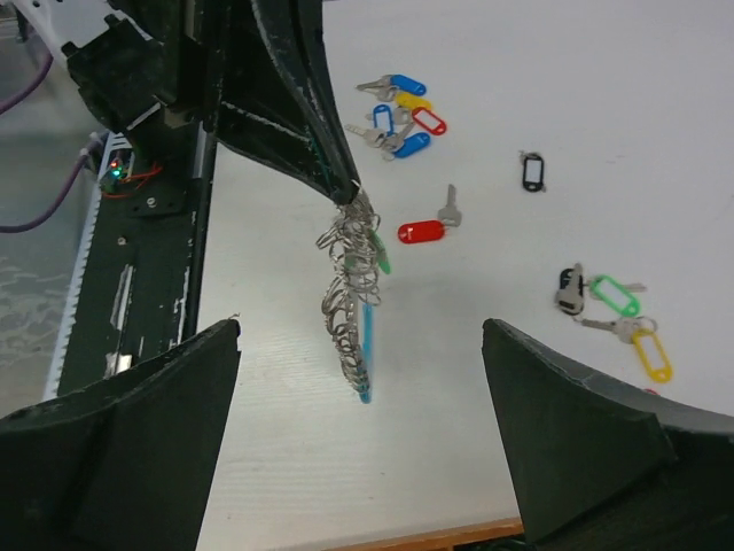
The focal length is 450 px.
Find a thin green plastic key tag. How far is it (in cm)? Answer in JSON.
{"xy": [602, 286], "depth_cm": 42.0}
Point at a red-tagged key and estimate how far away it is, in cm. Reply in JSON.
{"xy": [429, 230], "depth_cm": 45.9}
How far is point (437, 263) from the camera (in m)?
0.448
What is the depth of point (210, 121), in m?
0.227
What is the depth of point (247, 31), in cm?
20.0
